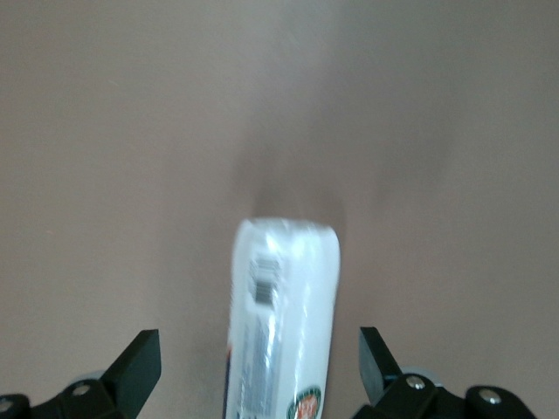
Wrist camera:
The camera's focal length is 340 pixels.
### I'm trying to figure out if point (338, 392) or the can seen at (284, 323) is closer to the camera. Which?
can seen at (284, 323)

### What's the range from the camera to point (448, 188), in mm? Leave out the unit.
277

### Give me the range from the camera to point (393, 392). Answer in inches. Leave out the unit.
4.0

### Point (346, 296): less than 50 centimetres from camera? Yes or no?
Yes

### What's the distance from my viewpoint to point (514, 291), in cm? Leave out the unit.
28.4

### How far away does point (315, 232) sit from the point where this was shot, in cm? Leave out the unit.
22.1

